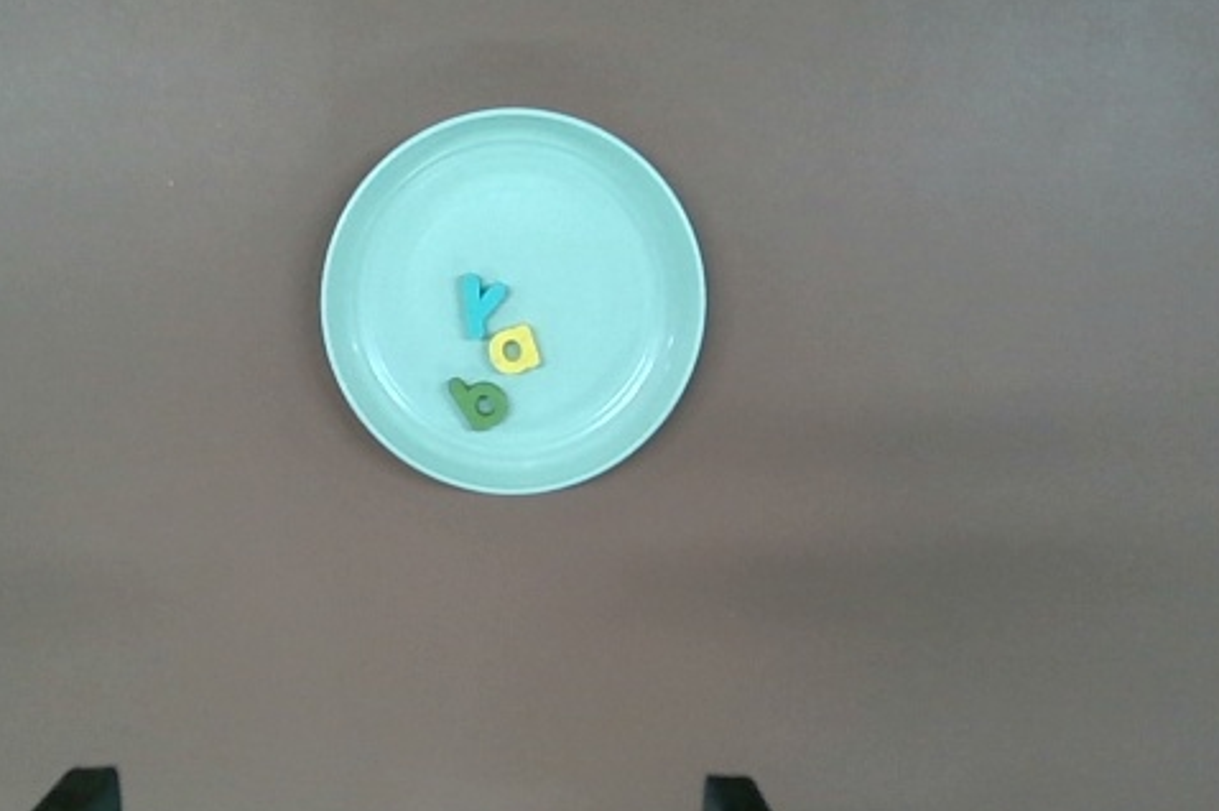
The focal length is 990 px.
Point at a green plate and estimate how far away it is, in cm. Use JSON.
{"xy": [534, 202], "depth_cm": 51.5}
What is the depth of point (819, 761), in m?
0.59
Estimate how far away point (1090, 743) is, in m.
0.59
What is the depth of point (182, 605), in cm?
57.7
